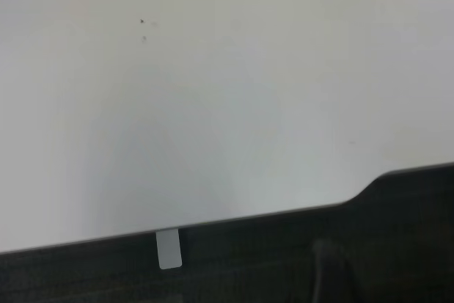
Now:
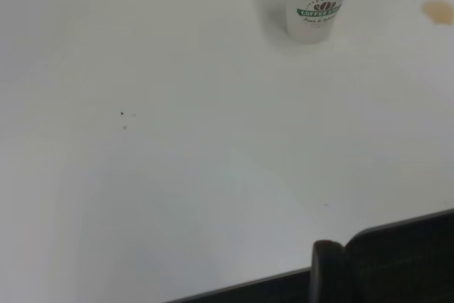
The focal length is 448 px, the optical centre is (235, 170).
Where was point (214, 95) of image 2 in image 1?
[244, 7]
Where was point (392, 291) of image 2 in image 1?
[396, 218]
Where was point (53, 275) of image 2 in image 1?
[66, 188]
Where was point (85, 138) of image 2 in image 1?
[101, 45]
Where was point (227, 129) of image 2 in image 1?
[255, 49]
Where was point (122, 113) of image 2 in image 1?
[142, 20]
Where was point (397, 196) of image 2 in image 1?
[429, 140]
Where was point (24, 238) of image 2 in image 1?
[37, 147]
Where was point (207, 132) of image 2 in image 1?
[232, 50]
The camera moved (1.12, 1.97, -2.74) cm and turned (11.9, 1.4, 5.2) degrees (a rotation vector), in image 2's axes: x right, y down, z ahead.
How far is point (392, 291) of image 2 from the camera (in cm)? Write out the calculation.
Same point in image 1: (396, 218)
Lens distortion: small
Corrected for the turn = (396, 218) rotated by (-11.9, -1.4, -5.2) degrees = (398, 300)
Shift in y = 300 - 291 = 9 px, too small to triangulate
Estimated depth ≈ 141.3 cm
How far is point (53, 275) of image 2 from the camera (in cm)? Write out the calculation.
Same point in image 1: (66, 188)
Lens distortion: small
Corrected for the turn = (66, 188) rotated by (-11.9, -1.4, -5.2) degrees = (54, 301)
Shift in y = 301 - 275 = 26 px
Pixels from centre = 301 - 170 = 131 px
Depth = (focal length * move down - pixels from centre * move ahead) / shift = (448 * 1.97 - 131 * (-2.74)) / 26 = (882.56 - (-358.94)) / 26 = 1241.5 / 26 = 47.8 cm
